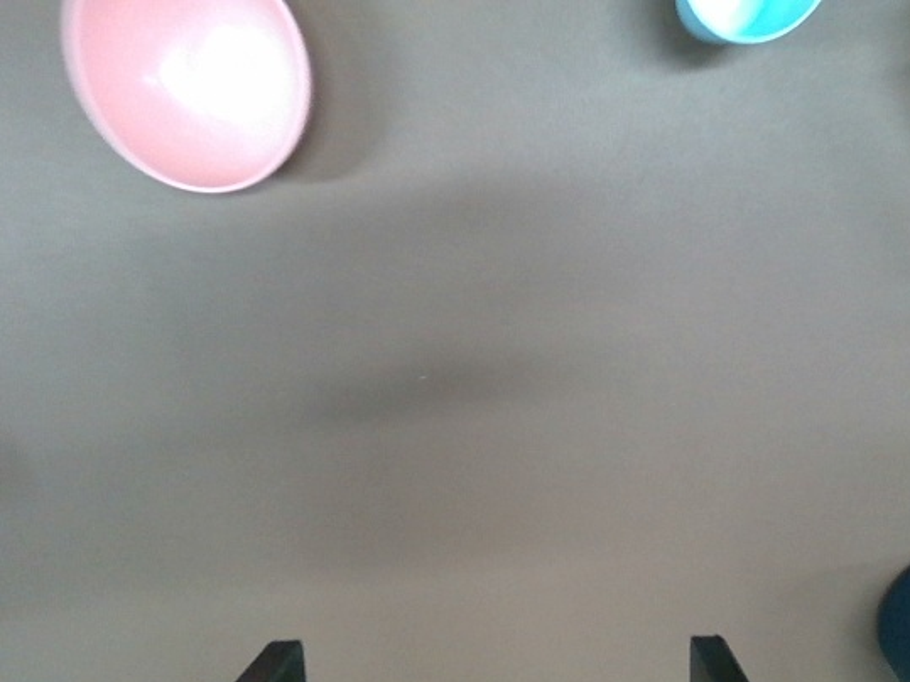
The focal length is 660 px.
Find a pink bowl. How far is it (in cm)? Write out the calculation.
Position in the image: (186, 88)
Endpoints: (76, 96), (311, 96)
Span in the image = 311 − 76 = 235 px
True span ≈ 13.5 cm
Distance from the camera = focal length × true span ÷ span in the image = 660 × 13.5 ÷ 235 = 37.9 cm
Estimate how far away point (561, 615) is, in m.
0.572
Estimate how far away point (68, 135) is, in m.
0.436
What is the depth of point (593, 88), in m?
0.415
